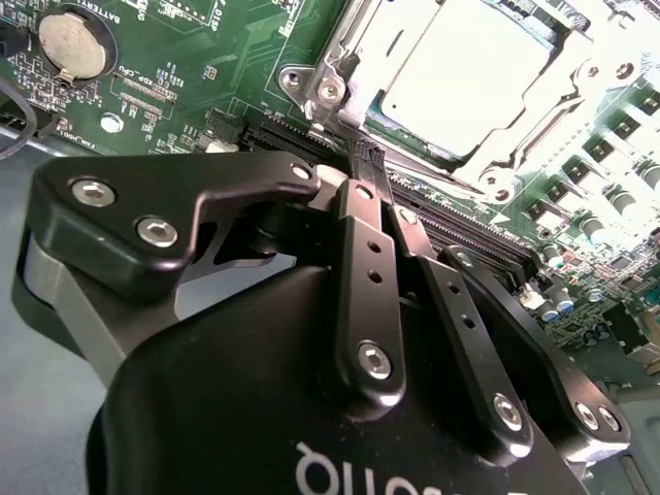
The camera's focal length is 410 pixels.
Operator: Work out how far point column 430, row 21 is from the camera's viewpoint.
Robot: 0.119 m
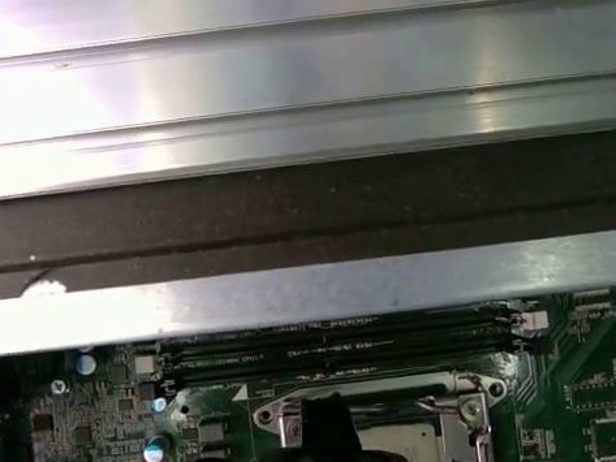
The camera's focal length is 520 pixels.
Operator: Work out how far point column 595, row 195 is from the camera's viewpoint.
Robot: 0.061 m
